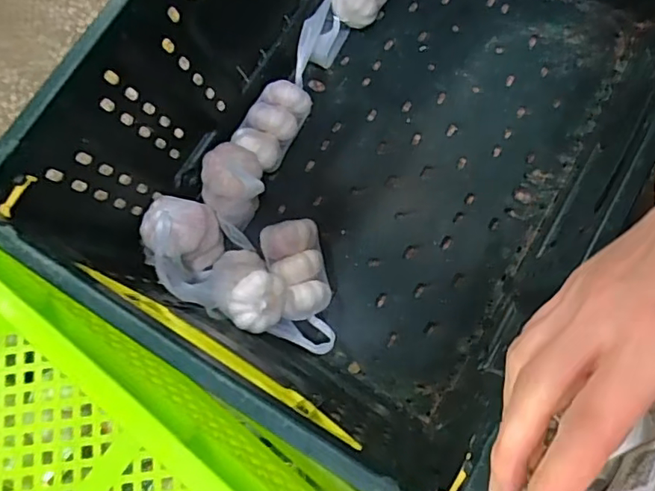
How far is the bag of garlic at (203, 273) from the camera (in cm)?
56.3
